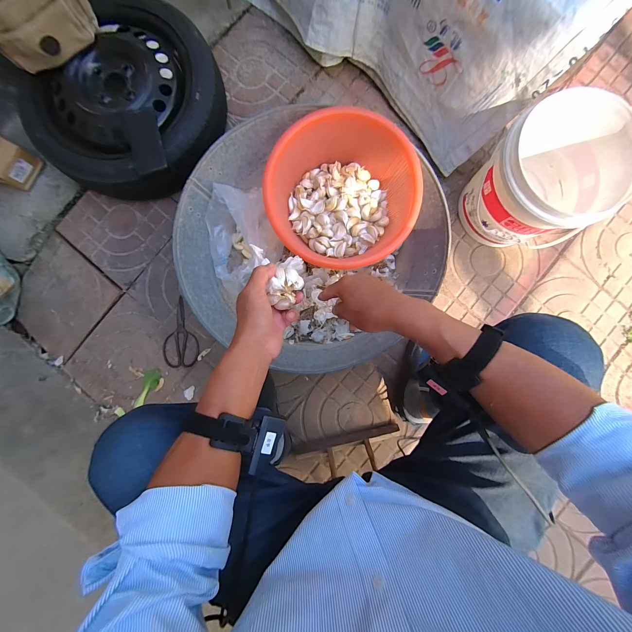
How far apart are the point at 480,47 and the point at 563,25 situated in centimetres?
13.4

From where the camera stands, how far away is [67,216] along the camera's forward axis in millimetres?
819

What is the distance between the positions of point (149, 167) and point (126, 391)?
0.607 meters

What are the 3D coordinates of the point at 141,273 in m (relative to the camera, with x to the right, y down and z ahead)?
(-0.511, -0.123, 0.806)

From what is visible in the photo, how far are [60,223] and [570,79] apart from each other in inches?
61.59

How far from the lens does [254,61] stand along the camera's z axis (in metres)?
0.827

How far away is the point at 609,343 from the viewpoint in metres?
0.784

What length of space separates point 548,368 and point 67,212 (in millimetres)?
1172

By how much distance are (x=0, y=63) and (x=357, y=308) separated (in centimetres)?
121.2

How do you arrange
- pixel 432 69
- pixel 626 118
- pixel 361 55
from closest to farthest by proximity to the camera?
pixel 626 118 < pixel 432 69 < pixel 361 55

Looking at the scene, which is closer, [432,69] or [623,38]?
[432,69]

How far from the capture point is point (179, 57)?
0.717m

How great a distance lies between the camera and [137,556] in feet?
0.777

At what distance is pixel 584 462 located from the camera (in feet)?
0.772

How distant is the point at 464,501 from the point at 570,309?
71.9 cm

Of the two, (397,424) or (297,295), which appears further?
(397,424)

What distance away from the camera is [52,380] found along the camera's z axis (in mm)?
781

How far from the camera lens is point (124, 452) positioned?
0.985 ft

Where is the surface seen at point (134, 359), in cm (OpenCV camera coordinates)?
(-52.1, 12.6, 79.0)

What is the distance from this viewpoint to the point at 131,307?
0.801m

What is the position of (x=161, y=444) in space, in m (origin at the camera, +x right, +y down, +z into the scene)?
(-0.176, 0.146, 0.313)

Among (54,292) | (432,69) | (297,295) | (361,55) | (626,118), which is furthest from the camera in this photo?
(54,292)

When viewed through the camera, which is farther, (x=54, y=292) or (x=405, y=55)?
(x=54, y=292)
